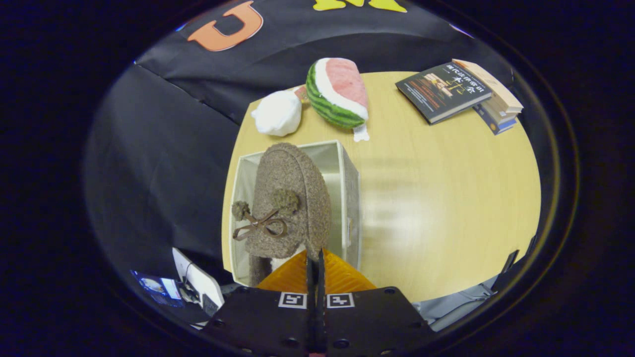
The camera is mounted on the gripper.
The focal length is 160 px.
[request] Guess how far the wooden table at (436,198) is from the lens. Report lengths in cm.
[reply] ~28cm
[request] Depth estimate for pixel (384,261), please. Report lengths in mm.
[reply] ~283mm
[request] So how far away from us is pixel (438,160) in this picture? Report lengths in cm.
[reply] ~29cm
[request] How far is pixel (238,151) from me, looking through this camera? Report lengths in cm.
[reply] ~54cm
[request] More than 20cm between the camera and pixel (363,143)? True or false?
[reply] true
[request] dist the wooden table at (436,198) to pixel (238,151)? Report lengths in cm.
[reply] ~64cm
